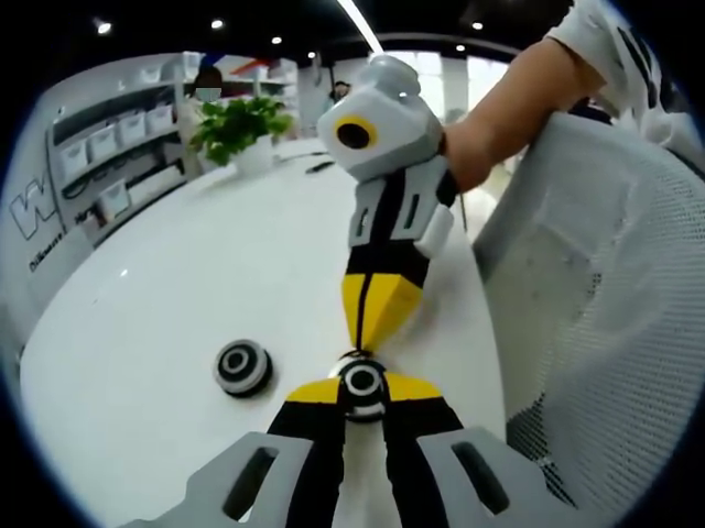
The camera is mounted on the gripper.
The additional distance from the camera to the surface at (225, 228), beyond the wheel seen at (362, 381), is 23.3 cm.
Depth-wise, the surface at (180, 171) exceeds the surface at (495, 312) by 159.9 cm.
Relative to the camera, the surface at (361, 117) sits at a depth of 11.5 cm.
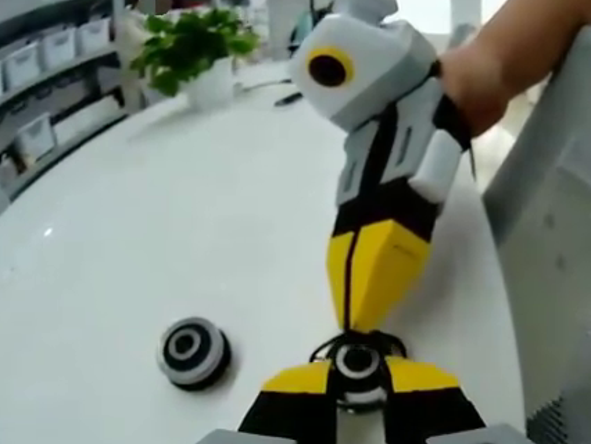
The additional distance from the camera to the surface at (275, 335), beyond the surface at (397, 221), is 4.6 cm.
Relative to the camera, the surface at (296, 254) sits at a depth of 21.5 cm.
